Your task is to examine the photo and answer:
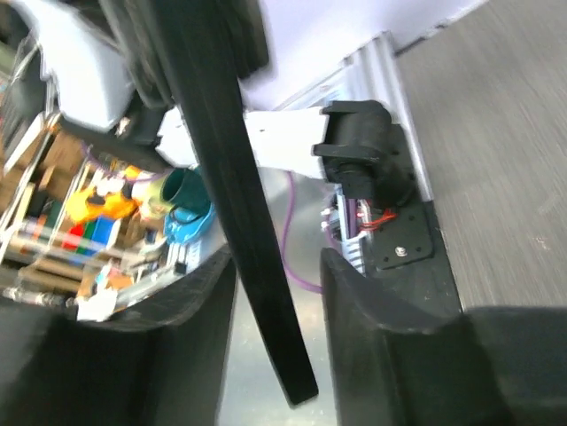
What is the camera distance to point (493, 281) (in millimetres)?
329

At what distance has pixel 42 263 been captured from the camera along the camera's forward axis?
2886mm

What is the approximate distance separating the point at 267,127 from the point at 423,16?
15.03 inches

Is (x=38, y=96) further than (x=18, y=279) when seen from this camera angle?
No

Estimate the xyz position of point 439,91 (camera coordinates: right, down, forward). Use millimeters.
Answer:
(207, -161, 460)

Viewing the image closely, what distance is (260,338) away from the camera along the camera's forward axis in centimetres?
50.5

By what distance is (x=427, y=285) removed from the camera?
0.370 meters

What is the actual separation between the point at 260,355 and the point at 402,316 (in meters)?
0.458

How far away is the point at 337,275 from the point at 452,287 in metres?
0.289

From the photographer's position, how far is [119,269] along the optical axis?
263.5 cm

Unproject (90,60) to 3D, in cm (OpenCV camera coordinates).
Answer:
(-16.2, -12.7, 28.7)

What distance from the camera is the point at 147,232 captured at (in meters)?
2.571

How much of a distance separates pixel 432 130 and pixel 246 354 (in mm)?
406

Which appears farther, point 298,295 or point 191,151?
point 298,295

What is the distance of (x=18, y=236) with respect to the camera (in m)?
2.575

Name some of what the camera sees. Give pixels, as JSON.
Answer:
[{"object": "phone stand", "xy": [221, 150]}]

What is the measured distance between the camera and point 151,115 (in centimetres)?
41.8
